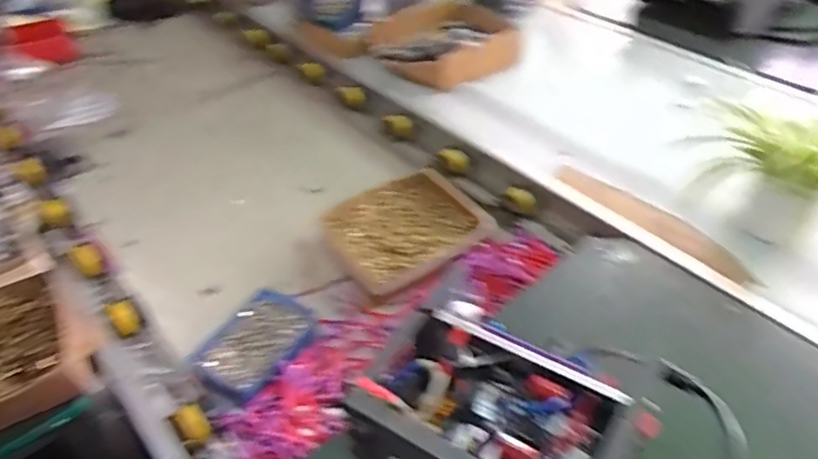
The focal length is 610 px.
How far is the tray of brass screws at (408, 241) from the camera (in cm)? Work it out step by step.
Opposite edges: (340, 263), (465, 194)
True size ≈ 22.4 cm
Size in the image = sqrt((465 - 340)^2 + (263 - 194)^2) = 143 px
Depth = focal length * true size / size in the image = 610 * 22.4 / 143 = 95.6 cm
